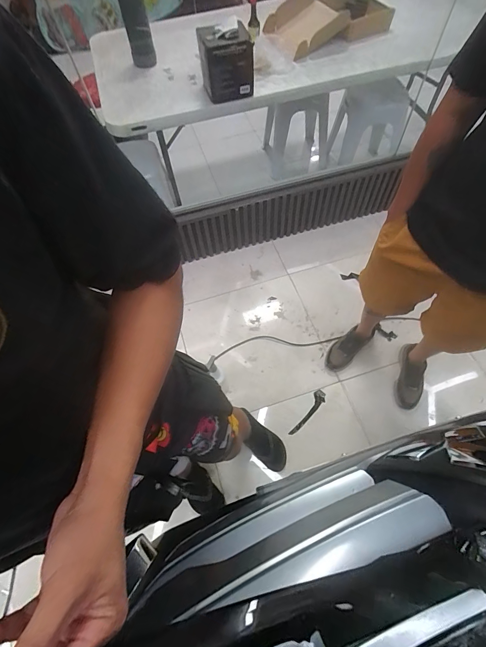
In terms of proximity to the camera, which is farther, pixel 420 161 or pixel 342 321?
pixel 342 321

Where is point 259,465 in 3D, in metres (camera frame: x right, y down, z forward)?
(0.064, 0.537, 1.239)

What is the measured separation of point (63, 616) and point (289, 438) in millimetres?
1178

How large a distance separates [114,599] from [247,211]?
1.537m

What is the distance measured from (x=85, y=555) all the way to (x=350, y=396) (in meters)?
1.321

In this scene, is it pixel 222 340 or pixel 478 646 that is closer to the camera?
pixel 478 646

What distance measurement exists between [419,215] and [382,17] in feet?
4.029

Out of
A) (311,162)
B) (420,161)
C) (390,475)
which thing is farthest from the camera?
(311,162)

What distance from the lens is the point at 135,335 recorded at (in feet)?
1.053

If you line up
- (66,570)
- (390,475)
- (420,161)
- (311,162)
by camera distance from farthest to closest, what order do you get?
(311,162), (420,161), (390,475), (66,570)

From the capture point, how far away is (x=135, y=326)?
32.2cm

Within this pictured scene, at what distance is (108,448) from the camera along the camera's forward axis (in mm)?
291

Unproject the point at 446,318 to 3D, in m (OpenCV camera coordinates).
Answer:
(0.558, -0.015, 0.898)

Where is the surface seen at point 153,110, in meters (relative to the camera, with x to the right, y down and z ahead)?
(-0.348, -0.826, 1.273)

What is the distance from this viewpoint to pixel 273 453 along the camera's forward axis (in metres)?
1.275

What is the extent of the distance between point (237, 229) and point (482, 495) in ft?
4.872

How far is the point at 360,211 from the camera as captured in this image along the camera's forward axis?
178.3 cm

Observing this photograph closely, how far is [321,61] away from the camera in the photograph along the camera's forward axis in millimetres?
1264

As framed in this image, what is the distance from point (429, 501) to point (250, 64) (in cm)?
132.1

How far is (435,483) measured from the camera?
0.382m

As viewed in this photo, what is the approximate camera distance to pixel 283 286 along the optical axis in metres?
1.646

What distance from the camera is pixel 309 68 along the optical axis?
1.275 m

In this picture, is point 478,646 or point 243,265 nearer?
point 478,646
